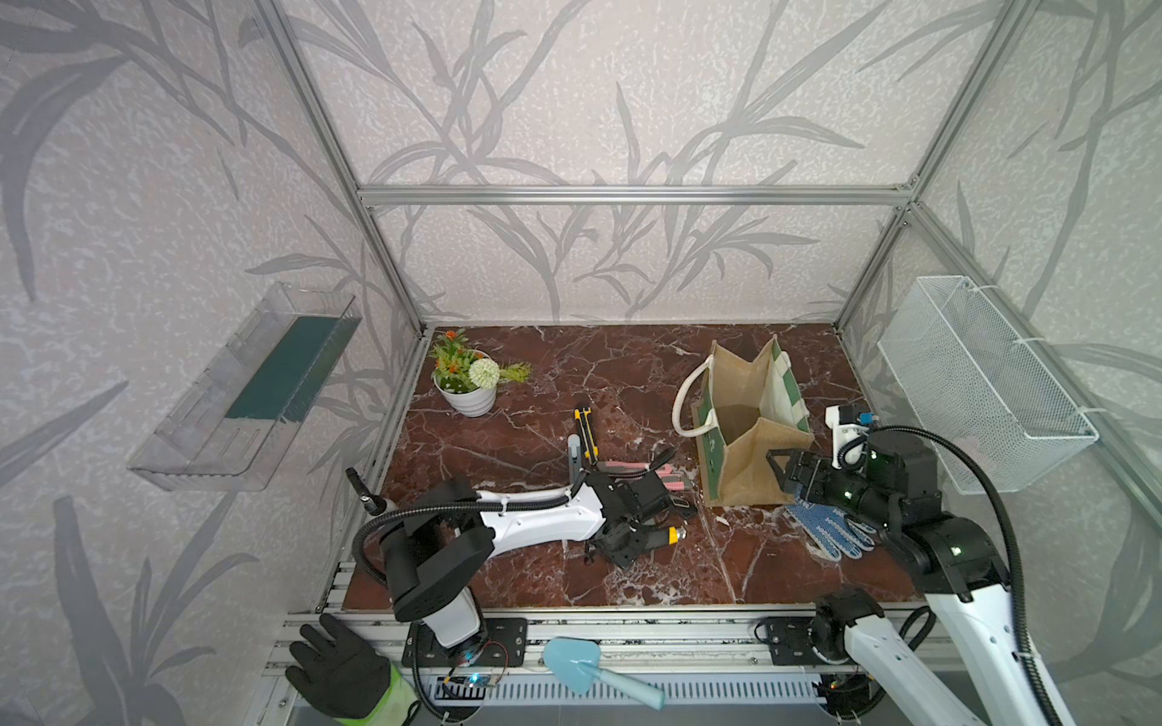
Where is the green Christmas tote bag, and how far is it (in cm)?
(738, 411), 101.8 cm
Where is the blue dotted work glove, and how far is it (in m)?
(837, 534), 0.866 m
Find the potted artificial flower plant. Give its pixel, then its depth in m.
(469, 379), 0.934 m
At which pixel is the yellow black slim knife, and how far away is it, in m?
(590, 449), 0.981 m
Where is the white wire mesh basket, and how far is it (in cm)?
(1023, 432), 59.7 cm
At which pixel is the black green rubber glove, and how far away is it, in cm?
(353, 683), 71.2 cm
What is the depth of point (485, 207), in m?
1.000
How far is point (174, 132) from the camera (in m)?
0.582
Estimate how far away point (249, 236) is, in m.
0.705
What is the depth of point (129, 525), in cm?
53.2
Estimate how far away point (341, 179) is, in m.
0.910
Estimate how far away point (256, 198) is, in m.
0.719
